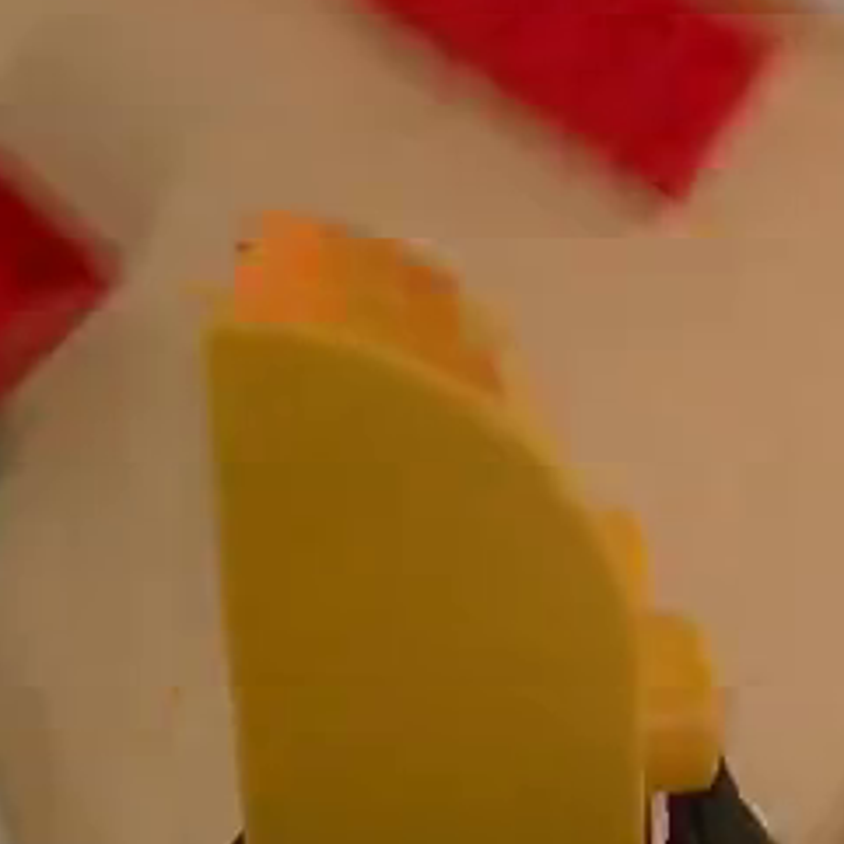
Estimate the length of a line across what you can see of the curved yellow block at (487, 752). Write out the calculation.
Real span ≈ 2.0 cm
Edge pixels: (240, 768), (642, 743)
Span in pixels = √((642 − 240)² + (768 − 743)²) = 403 px
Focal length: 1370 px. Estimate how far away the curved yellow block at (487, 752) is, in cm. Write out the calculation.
Depth = focal length × real span ÷ span in pixels = 1370 × 2.0 ÷ 403 = 6.8 cm
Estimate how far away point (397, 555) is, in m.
0.065
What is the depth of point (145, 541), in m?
0.225
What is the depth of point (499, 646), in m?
0.067
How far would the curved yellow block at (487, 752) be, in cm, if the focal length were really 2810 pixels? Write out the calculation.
Depth = focal length × real span ÷ span in pixels = 2810 × 2.0 ÷ 403 = 13.9 cm
